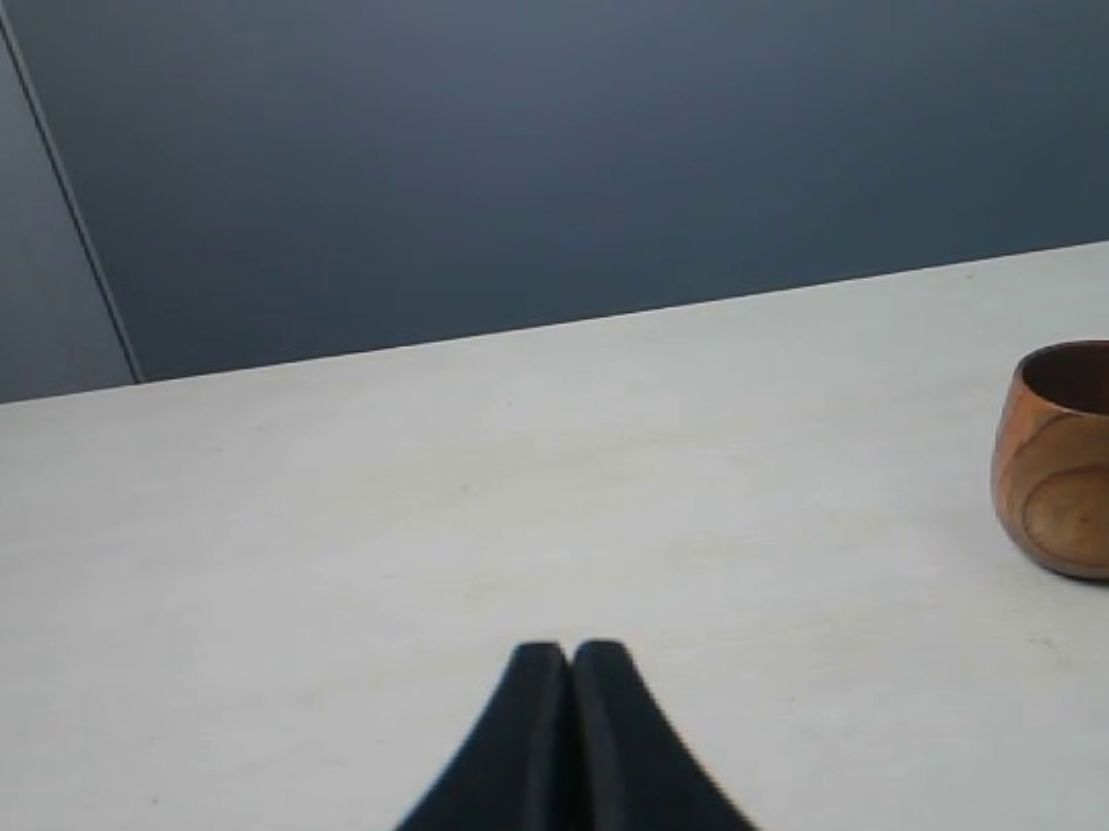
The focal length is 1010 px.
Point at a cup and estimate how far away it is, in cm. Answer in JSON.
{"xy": [1103, 458], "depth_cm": 36.4}
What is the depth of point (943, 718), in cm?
35.0
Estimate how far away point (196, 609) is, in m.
0.453
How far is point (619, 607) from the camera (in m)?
0.420
